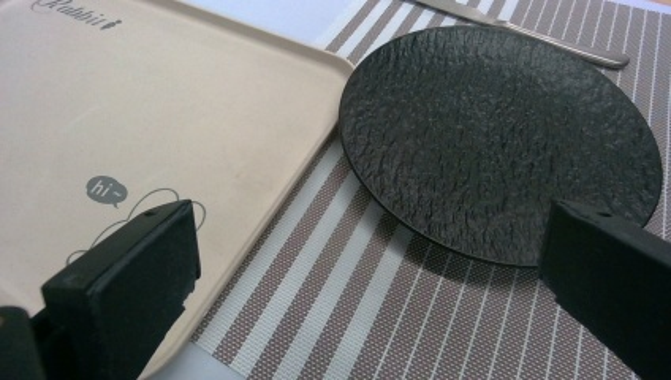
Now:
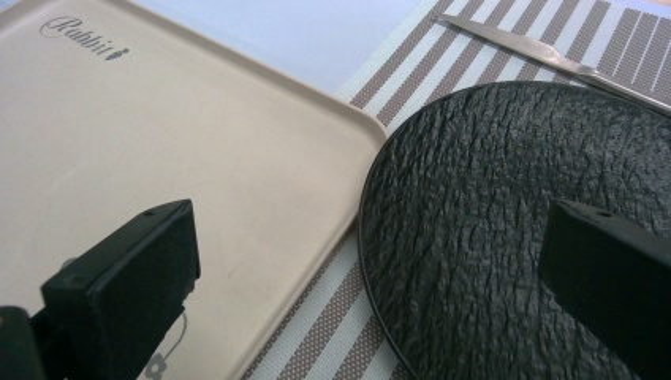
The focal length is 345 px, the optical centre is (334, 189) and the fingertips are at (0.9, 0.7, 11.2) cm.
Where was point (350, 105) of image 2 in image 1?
[324, 50]
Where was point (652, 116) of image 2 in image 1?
[545, 46]
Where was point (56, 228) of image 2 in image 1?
[76, 157]
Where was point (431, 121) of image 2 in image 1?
[387, 55]
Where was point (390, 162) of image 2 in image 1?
[358, 84]
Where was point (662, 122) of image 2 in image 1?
[551, 49]
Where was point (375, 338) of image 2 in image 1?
[360, 208]
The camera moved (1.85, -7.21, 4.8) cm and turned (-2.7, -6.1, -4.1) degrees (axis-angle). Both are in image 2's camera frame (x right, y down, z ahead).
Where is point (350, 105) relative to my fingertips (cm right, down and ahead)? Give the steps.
Same point in image 1: (324, 50)
Lens distortion: small
Without the rotation = (324, 50) rotated by (2.7, 6.1, 4.1) degrees = (372, 31)
Parallax in y = 31 - 105 = -74 px
Pixels from centre = 31 - 189 = -158 px
Depth = (focal length × move down - pixels from centre × move ahead) / parallax = (345 × (-7.21) - (-158) × 4.8) / (-74) = (-2487.45 - (-758.4)) / (-74) = -1729.05 / (-74) = 23.4 cm
Right of the camera = (x - centre x) × depth / focal length = (350 - 334) × 23.4 / 345 = 1.1 cm
Down from the camera = (y - centre y) × depth / focal length = (105 - 189) × 23.4 / 345 = -5.7 cm
Offset = (right, down, depth) - fingertips = (1.1, -5.7, 23.4) - (0.9, 0.7, 11.2) = (0.2, -6.4, 12.2) cm
Is that point where the fingertips would close? no
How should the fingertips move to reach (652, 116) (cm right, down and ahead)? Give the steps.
Same point in image 1: (545, 46)
Lens distortion: small
Without the rotation = (545, 46) rotated by (2.7, 6.1, 4.1) degrees = (616, 33)
Parallax in y = 33 - 116 = -83 px
Pixels from centre = 33 - 189 = -156 px
Depth = (focal length × move down - pixels from centre × move ahead) / parallax = (345 × (-7.21) - (-156) × 4.8) / (-83) = (-2487.45 - (-748.8)) / (-83) = -1738.65 / (-83) = 20.9 cm
Right of the camera ≈ 19.4 cm
Down from the camera ≈ -4.5 cm
Offset = (right, down, depth) - fingertips = (19.4, -4.5, 20.9) - (0.9, 0.7, 11.2) = (18.5, -5.2, 9.7) cm
Is that point where the fingertips would close? no
